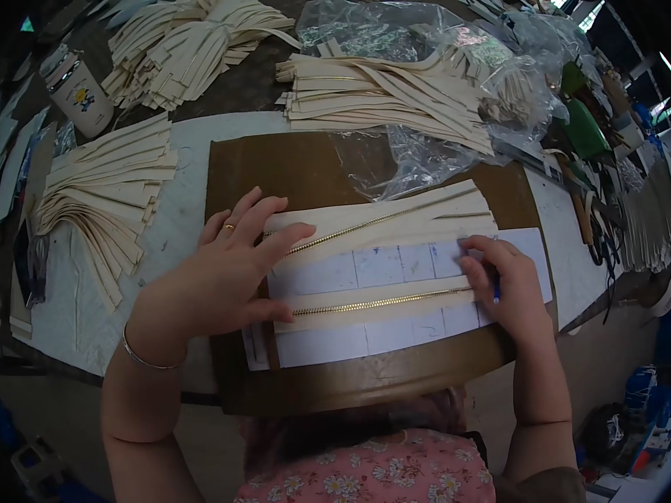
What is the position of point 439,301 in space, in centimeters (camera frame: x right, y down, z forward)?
(11.2, 5.3, 25.9)

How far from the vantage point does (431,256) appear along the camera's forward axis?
270mm

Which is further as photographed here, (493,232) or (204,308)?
(493,232)

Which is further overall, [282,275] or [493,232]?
[493,232]

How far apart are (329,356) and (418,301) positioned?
10.7 centimetres

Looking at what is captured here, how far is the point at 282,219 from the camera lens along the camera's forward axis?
255 millimetres

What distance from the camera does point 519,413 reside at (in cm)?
24.6

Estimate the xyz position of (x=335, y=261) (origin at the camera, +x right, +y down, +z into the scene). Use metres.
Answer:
(0.000, 0.010, 0.255)

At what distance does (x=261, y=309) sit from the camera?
0.207 metres

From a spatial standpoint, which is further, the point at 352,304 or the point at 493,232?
the point at 493,232

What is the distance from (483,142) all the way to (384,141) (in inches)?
6.24

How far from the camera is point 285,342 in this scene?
232mm

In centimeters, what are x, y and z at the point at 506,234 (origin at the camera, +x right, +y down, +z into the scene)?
(22.7, -2.3, 28.8)

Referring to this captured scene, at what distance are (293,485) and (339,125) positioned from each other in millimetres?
394

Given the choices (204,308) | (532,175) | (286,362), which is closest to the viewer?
(204,308)

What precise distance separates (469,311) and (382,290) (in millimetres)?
110

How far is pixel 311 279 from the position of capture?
0.248 metres

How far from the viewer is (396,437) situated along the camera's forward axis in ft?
0.749

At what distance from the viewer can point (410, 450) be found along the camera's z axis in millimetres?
196

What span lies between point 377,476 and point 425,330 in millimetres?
158

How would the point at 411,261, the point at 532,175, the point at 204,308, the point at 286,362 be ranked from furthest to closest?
the point at 532,175 > the point at 411,261 > the point at 286,362 > the point at 204,308

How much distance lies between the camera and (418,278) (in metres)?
0.262

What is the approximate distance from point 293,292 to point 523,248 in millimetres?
307
